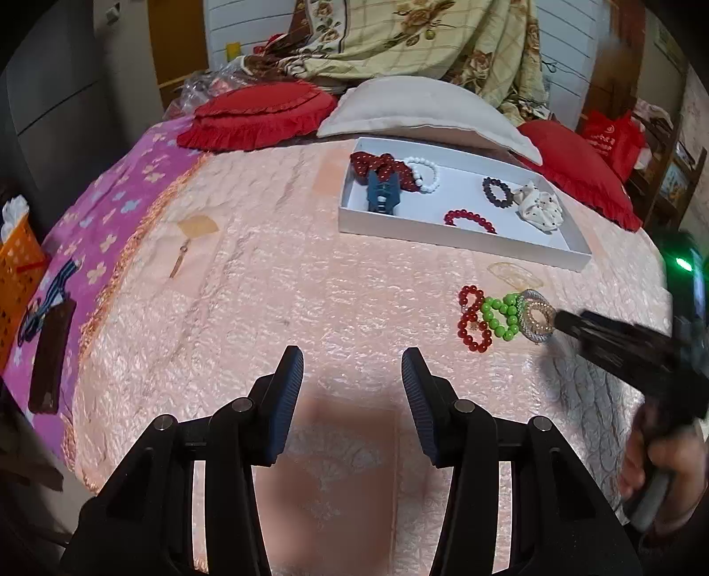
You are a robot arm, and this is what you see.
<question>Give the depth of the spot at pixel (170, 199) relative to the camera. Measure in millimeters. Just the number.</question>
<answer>346</answer>
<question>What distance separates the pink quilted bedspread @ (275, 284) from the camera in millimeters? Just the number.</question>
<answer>249</answer>
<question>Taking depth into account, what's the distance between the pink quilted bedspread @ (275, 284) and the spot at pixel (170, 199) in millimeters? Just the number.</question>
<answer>271</answer>
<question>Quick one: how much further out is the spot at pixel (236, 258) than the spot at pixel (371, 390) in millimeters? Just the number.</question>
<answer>76</answer>
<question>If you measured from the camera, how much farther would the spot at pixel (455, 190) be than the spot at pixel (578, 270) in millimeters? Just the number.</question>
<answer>86</answer>
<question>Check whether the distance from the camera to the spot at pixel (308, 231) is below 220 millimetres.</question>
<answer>No</answer>
